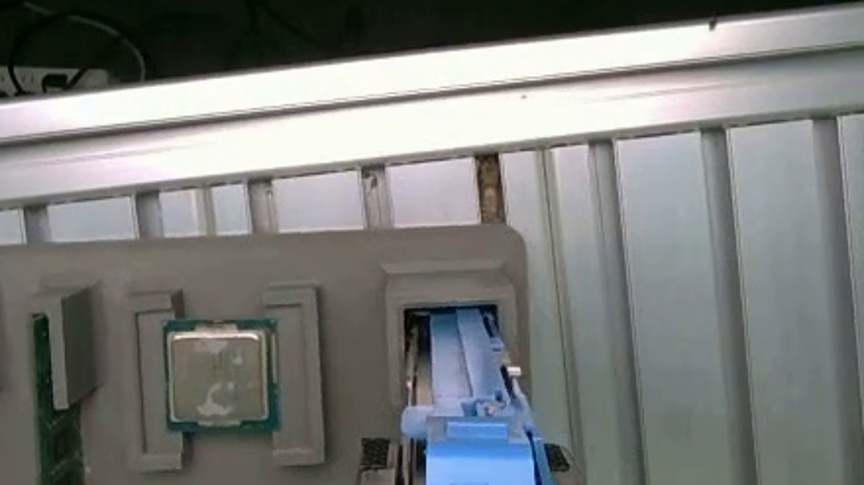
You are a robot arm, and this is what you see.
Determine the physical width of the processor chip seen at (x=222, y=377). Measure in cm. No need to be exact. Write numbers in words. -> Four centimetres
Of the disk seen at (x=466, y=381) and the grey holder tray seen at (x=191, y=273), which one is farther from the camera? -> The grey holder tray
